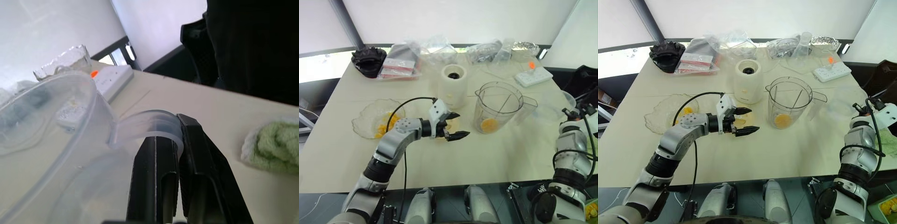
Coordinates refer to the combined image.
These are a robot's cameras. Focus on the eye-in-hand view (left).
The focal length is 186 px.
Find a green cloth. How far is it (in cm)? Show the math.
Pixel: (275, 145)
Endpoints: (269, 123), (269, 171)
Span in the image = 171 - 123 = 48 px
Physical span: about 4.2 cm
Distance = focal length * physical span / span in the image = 186 * 4.2 / 48 = 16.3 cm
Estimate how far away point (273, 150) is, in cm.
15.7
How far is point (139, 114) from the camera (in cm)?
8.7
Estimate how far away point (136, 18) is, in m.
0.893
